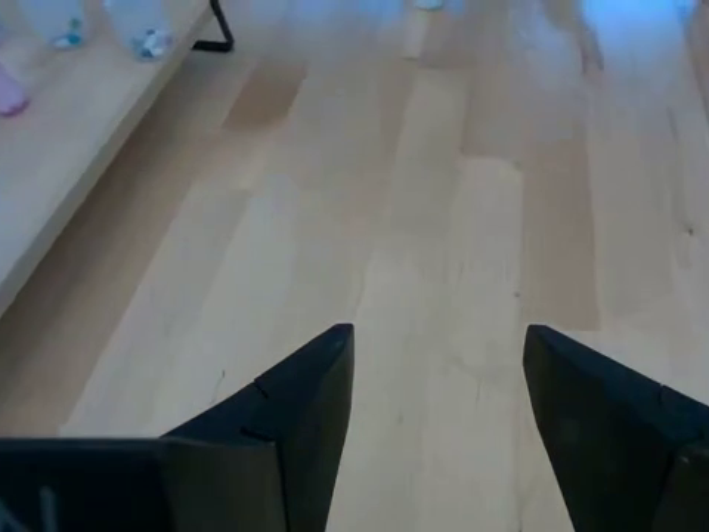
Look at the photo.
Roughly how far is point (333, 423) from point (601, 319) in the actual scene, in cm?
23.9 cm.
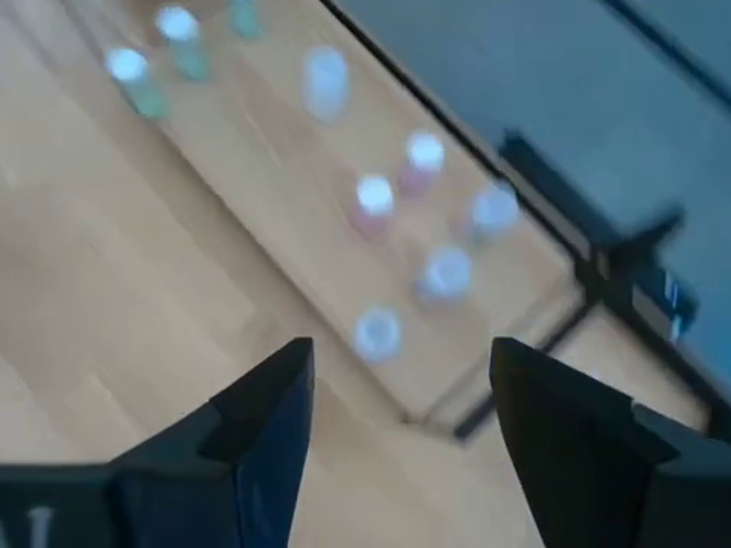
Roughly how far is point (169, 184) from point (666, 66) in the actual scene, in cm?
120.2 cm.
